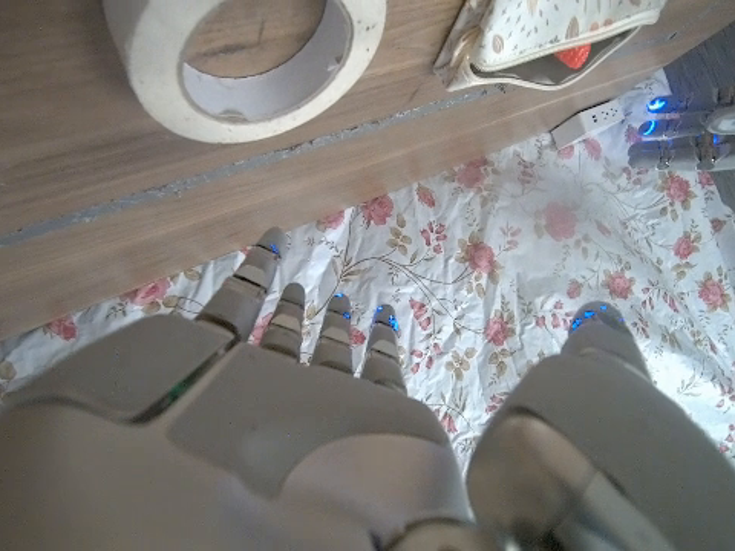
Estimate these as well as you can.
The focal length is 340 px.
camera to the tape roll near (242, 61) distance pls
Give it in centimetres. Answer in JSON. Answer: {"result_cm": 17.8}
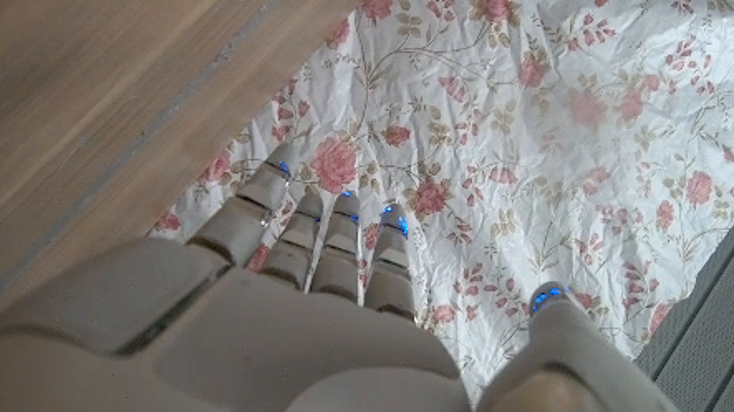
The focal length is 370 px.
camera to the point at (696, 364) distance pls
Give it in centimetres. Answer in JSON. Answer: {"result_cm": 119.8}
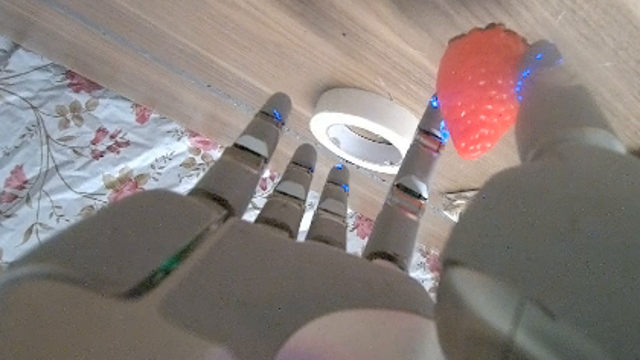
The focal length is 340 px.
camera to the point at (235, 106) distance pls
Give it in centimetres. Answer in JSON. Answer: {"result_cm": 43.8}
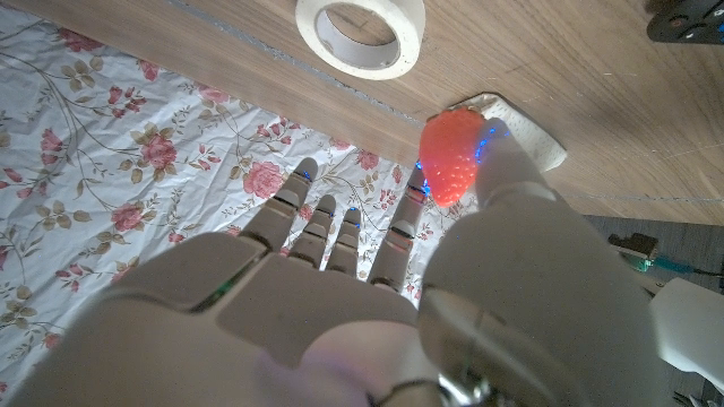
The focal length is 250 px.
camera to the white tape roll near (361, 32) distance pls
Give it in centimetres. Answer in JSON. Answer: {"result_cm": 25.0}
